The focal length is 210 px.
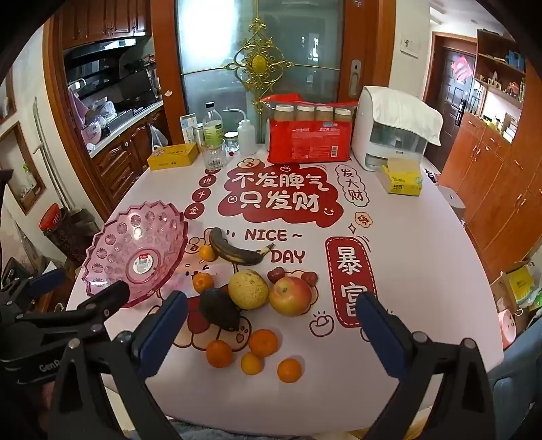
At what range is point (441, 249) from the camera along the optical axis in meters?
0.421

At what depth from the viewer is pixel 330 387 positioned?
25.2 cm

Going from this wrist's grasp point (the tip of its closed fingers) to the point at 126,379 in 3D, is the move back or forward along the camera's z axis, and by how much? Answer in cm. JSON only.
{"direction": "back", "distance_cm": 8.5}

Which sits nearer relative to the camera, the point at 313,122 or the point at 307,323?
the point at 307,323

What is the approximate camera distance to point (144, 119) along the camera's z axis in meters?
1.423

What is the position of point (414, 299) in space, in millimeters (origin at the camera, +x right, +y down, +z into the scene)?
(299, 139, 342)

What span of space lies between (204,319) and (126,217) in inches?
12.76

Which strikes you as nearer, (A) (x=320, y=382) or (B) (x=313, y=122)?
(A) (x=320, y=382)

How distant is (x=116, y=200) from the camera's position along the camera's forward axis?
123.4 cm

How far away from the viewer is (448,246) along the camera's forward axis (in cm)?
42.6

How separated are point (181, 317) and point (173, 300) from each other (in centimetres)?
1.2

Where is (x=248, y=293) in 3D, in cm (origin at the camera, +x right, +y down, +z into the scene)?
(-3.4, 9.1, 30.0)

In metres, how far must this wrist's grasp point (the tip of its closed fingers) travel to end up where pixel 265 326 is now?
0.231

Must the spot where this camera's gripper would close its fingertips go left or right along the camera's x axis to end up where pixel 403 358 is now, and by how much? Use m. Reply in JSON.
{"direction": "right", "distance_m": 0.051}

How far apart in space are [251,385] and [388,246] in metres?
0.410

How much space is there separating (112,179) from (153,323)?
5.403ft

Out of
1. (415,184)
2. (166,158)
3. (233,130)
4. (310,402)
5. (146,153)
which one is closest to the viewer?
(310,402)

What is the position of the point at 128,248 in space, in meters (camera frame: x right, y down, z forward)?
(-0.349, 0.037, 0.416)

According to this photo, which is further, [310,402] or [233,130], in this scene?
[233,130]

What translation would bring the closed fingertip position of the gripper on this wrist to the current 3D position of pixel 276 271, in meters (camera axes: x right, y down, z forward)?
(0.007, 0.033, 0.242)

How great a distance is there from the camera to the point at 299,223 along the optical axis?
0.484 metres

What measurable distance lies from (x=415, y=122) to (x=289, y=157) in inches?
17.26

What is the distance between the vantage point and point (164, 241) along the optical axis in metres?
0.426

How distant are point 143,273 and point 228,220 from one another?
0.774ft

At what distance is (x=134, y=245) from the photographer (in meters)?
0.425

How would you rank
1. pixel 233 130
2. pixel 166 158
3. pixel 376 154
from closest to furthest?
pixel 376 154
pixel 166 158
pixel 233 130

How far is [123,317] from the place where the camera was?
314 mm
